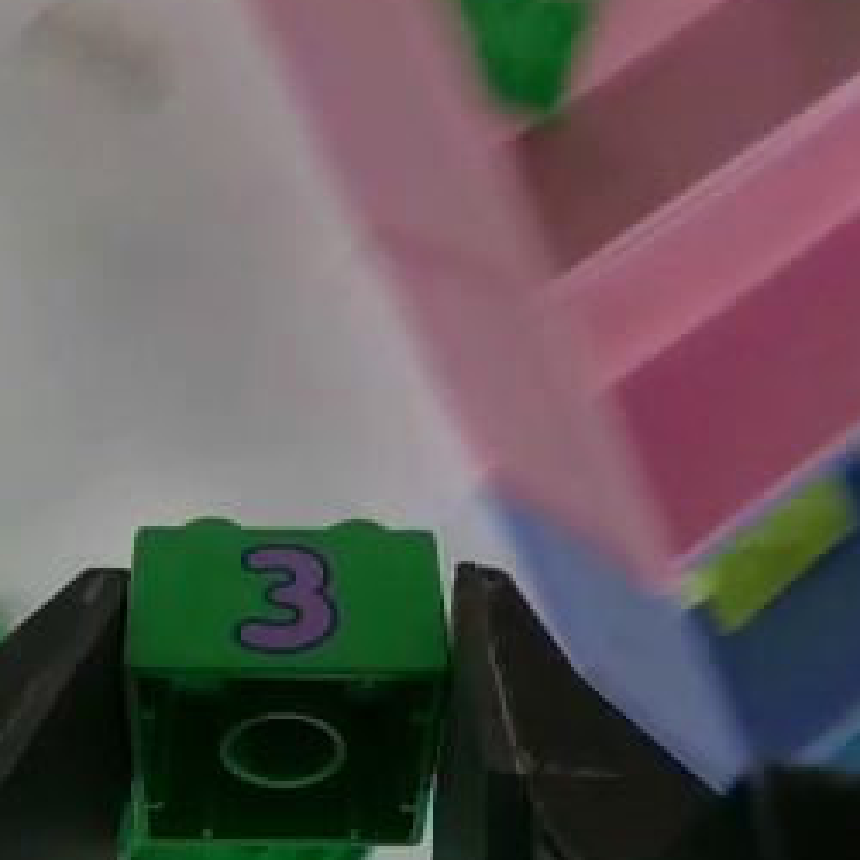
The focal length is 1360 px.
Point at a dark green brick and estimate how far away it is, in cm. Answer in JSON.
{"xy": [283, 648], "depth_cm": 12.8}
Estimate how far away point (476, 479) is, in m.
0.349
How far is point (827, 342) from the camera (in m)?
0.328
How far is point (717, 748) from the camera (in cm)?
31.3
